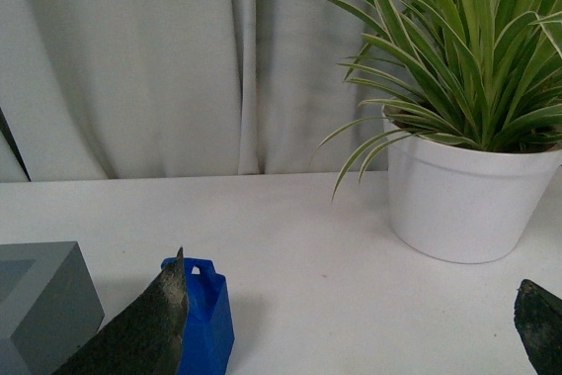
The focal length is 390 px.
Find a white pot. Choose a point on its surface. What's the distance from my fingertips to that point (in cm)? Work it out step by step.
Where the fingertips would meet: pixel (342, 288), depth ~ 10.0 cm
White pot: pixel (468, 192), depth ~ 34.7 cm
Forward = object depth - fingertip depth = 34.7 - 10.0 = 24.7 cm
Right of the fingertips ~ 13.1 cm
Down from the fingertips ~ -2.9 cm
Total distance = sqrt(forward**2 + right**2 + down**2) = sqrt(24.7**2 + 13.1**2 + (-2.9)**2) = 28.1 cm
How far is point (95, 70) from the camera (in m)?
0.473
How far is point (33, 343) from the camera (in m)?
0.237
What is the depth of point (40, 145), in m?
0.517
